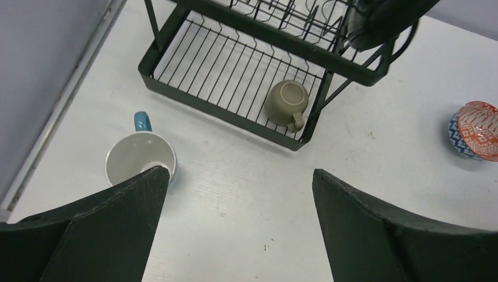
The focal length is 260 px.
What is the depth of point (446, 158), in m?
0.49
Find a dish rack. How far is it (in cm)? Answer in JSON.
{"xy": [232, 46], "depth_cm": 47.4}
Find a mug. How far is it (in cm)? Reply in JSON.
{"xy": [142, 151], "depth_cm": 33.9}
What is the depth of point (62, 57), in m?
0.42
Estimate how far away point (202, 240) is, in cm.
38.4
